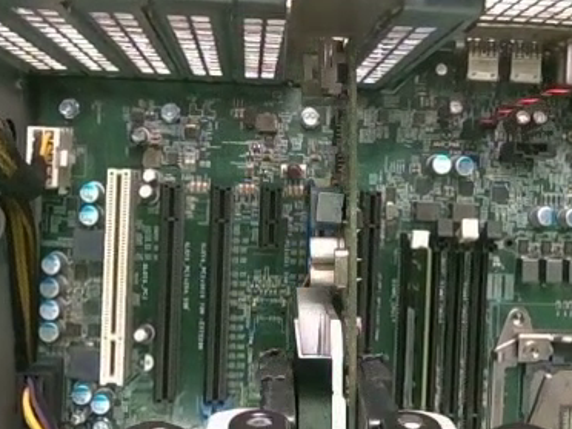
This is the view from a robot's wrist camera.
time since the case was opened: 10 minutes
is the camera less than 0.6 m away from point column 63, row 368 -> yes
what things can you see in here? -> a circuit board, expansion slots, capacitors, cables, an upright card and gripper fingers
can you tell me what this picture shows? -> it's a look down into an open computer case, with a gripper at an upright card over a green circuit board.
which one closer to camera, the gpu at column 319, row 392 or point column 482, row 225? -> the gpu at column 319, row 392
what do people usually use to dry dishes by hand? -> a dish towel
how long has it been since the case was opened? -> 10 minutes
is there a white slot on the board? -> yes, on the left side
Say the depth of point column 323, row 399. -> about 0.138 m
